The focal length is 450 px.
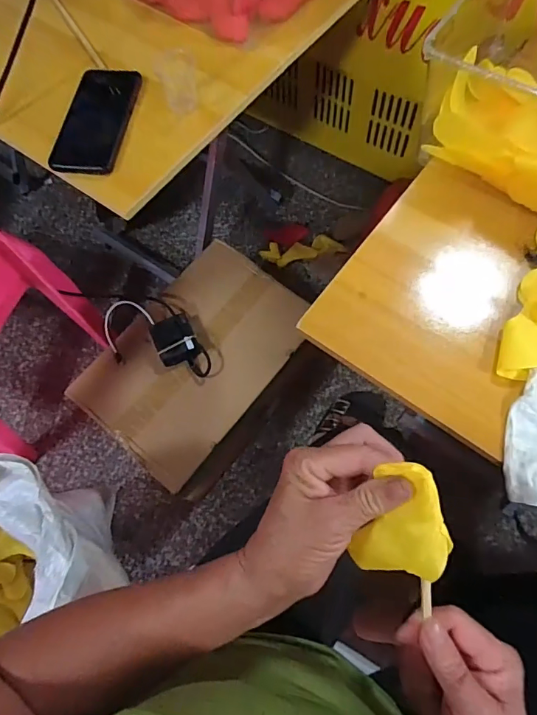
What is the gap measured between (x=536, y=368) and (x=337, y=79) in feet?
2.917

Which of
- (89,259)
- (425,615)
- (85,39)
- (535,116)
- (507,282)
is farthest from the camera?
(89,259)

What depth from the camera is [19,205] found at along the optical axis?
3.963 feet

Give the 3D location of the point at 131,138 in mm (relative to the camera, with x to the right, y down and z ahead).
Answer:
(-167, -268, 547)

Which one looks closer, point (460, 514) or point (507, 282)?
point (507, 282)

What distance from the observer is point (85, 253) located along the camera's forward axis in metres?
1.171

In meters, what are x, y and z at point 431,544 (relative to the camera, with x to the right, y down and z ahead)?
(0.096, 0.110, 0.265)

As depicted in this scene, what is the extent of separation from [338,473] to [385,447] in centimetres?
4.0

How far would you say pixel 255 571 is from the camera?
0.272 metres

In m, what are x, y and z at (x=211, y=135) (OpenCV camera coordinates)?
(-0.072, -0.280, 0.565)

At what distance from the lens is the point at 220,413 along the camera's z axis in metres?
0.782

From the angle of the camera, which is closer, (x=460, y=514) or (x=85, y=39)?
(x=85, y=39)

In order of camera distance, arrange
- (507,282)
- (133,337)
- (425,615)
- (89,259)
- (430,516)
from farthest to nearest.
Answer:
(89,259) > (133,337) > (507,282) > (425,615) > (430,516)

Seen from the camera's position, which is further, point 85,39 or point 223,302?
point 223,302

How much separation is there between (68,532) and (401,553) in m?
0.357

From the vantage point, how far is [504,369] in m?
0.449

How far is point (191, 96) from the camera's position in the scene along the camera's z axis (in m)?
0.554

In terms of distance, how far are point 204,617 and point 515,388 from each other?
1.158 feet

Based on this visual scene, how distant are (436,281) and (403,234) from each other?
6.9 cm

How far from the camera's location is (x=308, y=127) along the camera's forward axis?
1.168m

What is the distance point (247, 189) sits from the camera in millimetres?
1186

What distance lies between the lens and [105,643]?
0.906 ft

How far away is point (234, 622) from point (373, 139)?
3.581ft
